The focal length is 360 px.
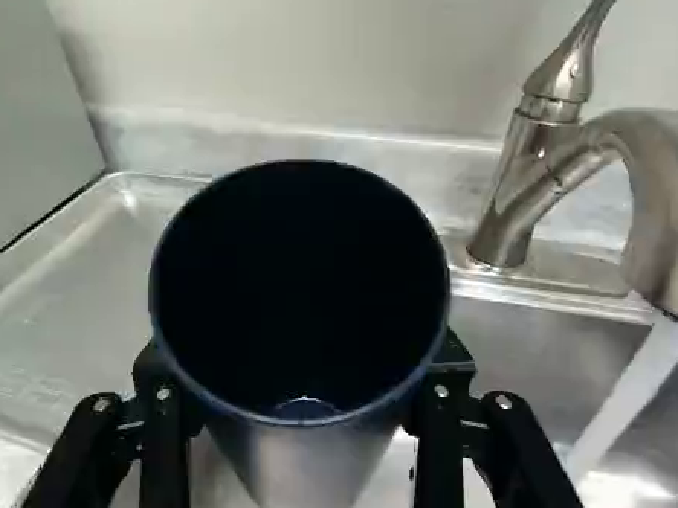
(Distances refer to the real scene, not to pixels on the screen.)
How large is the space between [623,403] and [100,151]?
0.509 meters

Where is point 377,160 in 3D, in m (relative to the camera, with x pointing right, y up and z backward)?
(0.041, 0.106, -0.408)

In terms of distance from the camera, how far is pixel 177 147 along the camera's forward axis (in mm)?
424

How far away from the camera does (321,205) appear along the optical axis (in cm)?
13.9

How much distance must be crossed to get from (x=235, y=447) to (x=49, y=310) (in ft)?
0.939

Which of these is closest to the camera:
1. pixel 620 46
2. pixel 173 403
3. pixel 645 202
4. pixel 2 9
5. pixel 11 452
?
pixel 173 403

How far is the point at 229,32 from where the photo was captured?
0.359 metres

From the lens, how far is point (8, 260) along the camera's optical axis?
0.996 ft

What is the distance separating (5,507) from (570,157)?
0.394 m

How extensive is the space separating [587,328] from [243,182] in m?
0.346

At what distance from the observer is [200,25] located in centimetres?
35.6

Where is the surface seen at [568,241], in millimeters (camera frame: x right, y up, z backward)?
(236, 14, -403)

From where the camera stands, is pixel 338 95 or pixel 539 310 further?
pixel 338 95

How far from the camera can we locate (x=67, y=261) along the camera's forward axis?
33.1 cm

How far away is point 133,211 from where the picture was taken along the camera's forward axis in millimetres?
402

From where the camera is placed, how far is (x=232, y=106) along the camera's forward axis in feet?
1.345

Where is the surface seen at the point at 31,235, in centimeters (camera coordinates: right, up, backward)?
(-30.9, 1.8, -32.5)

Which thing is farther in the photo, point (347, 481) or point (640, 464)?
point (640, 464)

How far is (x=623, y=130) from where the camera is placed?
175 millimetres

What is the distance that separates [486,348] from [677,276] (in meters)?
0.258

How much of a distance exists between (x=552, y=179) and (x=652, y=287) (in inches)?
5.44

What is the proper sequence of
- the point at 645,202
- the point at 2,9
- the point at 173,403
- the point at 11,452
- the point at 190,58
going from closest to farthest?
1. the point at 173,403
2. the point at 645,202
3. the point at 11,452
4. the point at 2,9
5. the point at 190,58
